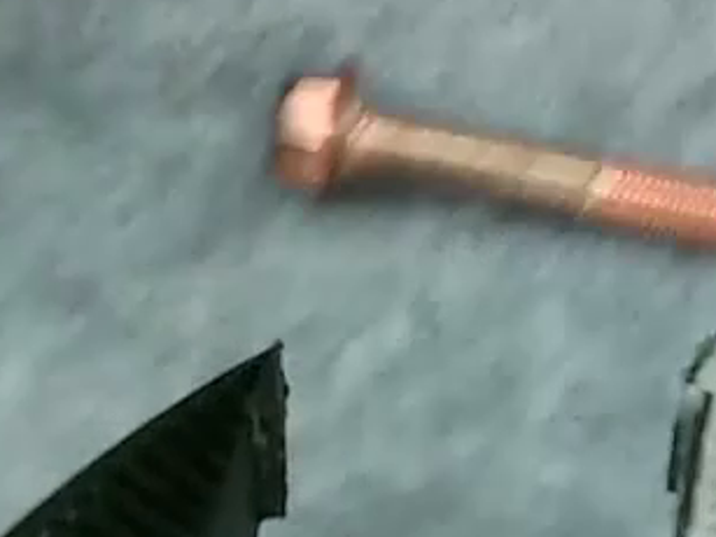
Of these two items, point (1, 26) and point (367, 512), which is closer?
point (1, 26)

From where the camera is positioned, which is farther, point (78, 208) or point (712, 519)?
point (78, 208)

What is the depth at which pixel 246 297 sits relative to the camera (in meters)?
0.164

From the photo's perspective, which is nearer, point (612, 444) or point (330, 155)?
point (330, 155)

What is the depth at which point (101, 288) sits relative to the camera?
0.162m

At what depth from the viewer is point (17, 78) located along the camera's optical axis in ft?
0.500

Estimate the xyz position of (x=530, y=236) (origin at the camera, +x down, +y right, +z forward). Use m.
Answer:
(-0.005, 0.027, 0.164)

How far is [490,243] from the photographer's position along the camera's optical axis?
0.164 meters

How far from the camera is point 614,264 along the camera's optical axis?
166 mm

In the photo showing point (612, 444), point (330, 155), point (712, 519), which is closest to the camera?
point (712, 519)

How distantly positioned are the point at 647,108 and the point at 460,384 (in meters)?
0.052

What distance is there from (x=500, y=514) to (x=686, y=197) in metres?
0.061

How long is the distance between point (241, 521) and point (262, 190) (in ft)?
0.191

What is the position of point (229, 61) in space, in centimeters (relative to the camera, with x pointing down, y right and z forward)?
(-3.0, -1.9, 15.3)

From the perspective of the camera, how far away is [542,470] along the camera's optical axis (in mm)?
175

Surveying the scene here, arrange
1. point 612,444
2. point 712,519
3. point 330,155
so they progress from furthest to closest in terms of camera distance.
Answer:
point 612,444 > point 330,155 > point 712,519

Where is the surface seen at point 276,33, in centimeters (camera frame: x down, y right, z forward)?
(-3.4, -1.2, 15.3)

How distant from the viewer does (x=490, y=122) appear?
0.519ft

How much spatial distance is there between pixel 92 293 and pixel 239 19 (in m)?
0.048

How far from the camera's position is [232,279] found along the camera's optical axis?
163 millimetres

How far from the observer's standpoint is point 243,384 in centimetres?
12.2

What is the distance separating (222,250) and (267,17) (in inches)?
1.42

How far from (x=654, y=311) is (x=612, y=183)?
26 mm
